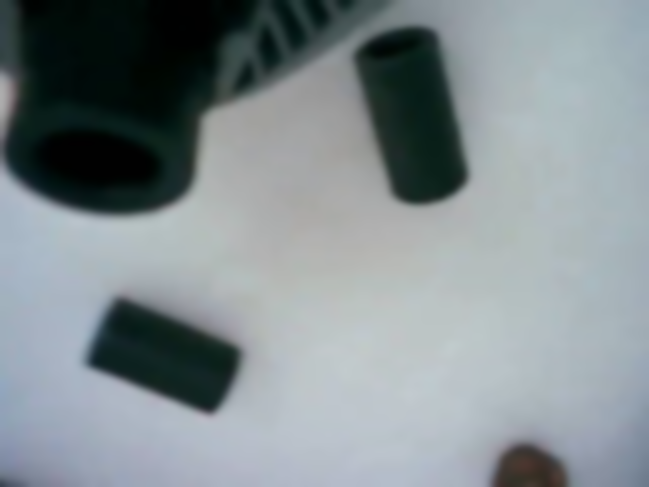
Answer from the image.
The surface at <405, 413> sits 21.4 cm from the camera.
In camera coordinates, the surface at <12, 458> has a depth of 19.2 cm.
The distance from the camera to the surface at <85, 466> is 19.4 cm.
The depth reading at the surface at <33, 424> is 20.2 cm.
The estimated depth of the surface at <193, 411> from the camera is 21.0 cm.
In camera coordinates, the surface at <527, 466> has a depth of 19.9 cm.
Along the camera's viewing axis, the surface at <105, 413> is 20.7 cm out.
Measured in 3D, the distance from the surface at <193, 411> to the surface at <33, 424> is 7.0 cm.
